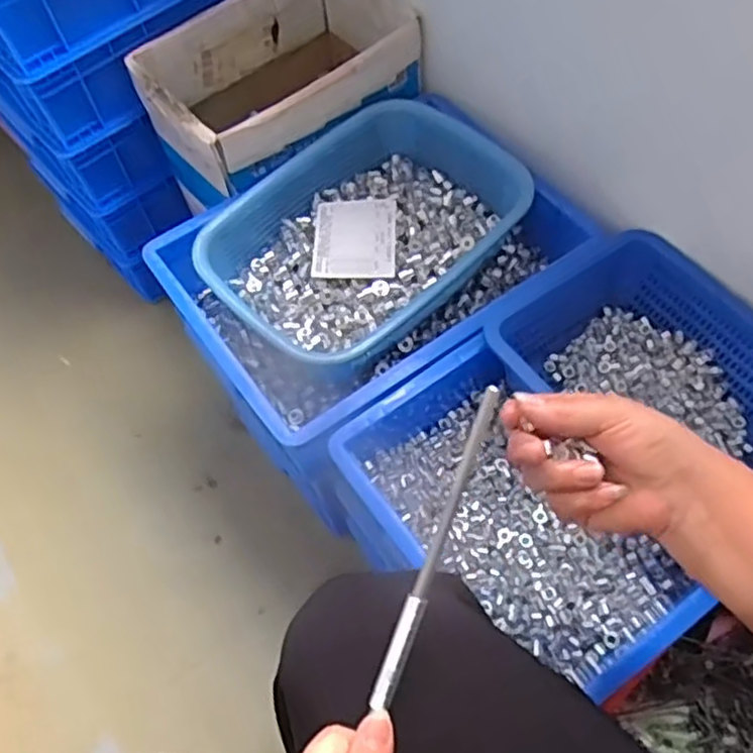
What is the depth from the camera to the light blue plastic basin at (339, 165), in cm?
78.6
